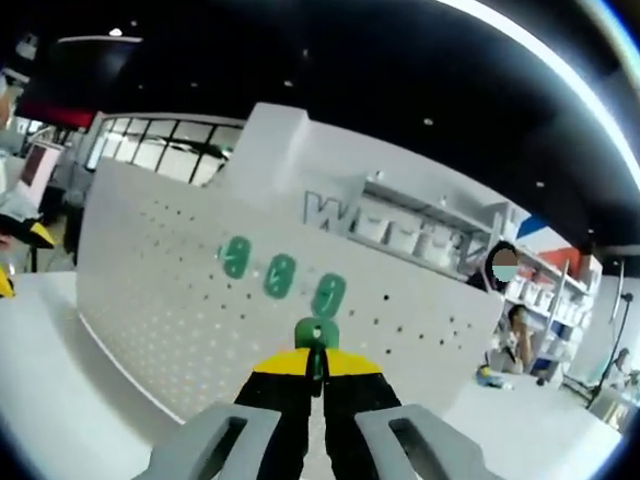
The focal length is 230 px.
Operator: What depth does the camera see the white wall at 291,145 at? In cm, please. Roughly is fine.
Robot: 261
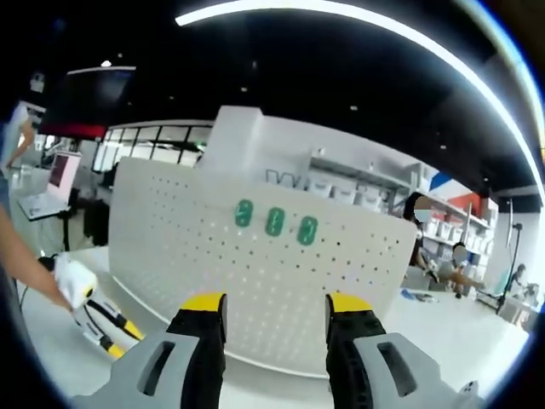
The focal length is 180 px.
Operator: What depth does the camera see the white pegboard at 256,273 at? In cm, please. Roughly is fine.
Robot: 28
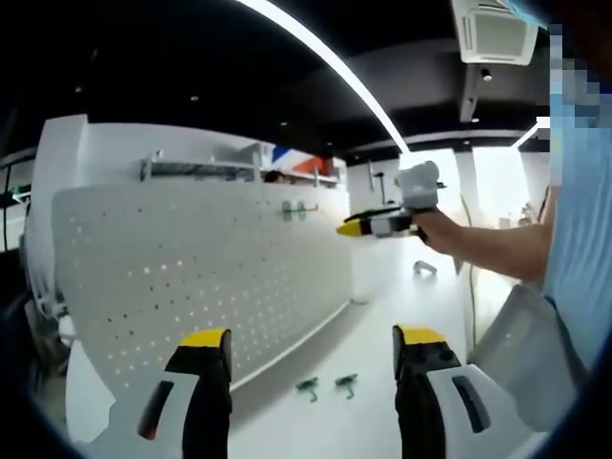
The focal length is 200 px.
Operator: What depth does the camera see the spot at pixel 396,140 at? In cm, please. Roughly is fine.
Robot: 396
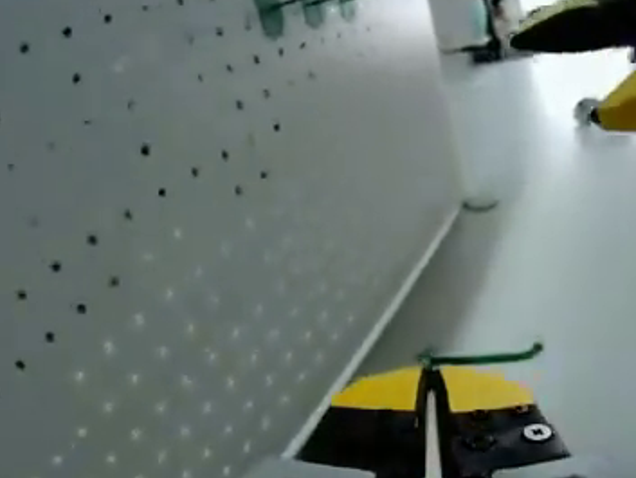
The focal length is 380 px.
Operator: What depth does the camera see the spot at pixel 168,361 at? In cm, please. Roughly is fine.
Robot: 22
